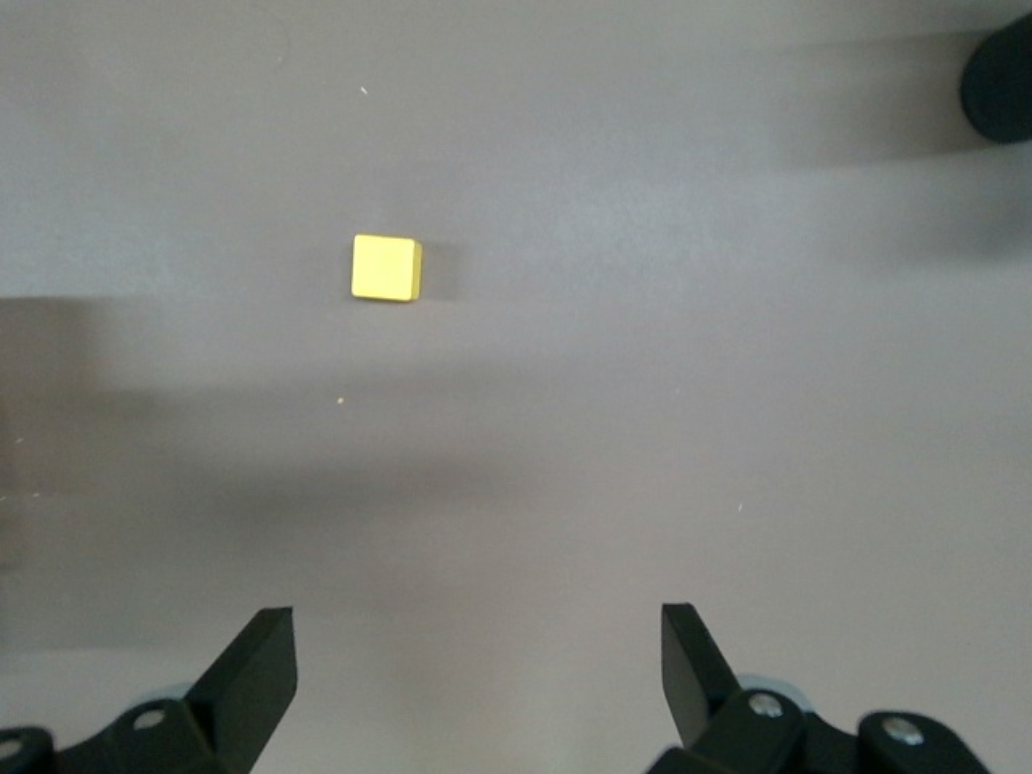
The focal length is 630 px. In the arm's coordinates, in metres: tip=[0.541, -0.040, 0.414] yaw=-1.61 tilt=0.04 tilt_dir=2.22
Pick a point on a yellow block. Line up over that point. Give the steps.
Yellow block: at (389, 262)
Where the gripper would land: (519, 389)
Error right in the picture ≈ -0.104 m
Error up in the picture ≈ 0.113 m
Picture right, in the arm's axes = (cos(yaw), sin(yaw)) = (cos(-1.61), sin(-1.61)) = (-0.039, -0.999)
Picture up, in the arm's axes = (-sin(yaw), cos(yaw)) = (0.999, -0.039)
Move = error right × picture right + error up × picture up = -0.104 × (-0.039, -0.999) + 0.113 × (0.999, -0.039) = (0.117, 0.099) m
Target = tip + move = (0.541, -0.040) + (0.117, 0.099) = (0.658, 0.059) m
Length of the move = √(0.117² + 0.099²) = 0.153 m
Lined up to begin with (within 0.02 m)? 0.153 ≥ 0.02, so no
